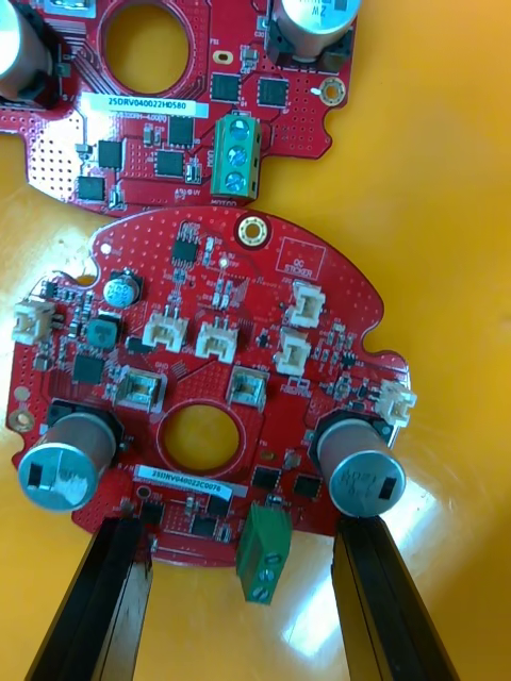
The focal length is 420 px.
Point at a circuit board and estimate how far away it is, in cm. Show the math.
Pixel: (220, 309)
Edge pixels: (131, 511), (276, 217)
Span in the image = sqrt((276 - 131)**2 + (511 - 217)**2) = 328 px
True span ~ 7.5 cm
Distance from the camera = focal length * true span / span in the image = 420 * 7.5 / 328 = 9.6 cm
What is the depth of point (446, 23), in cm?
10.1
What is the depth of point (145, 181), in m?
0.097
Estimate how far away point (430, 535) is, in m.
0.116
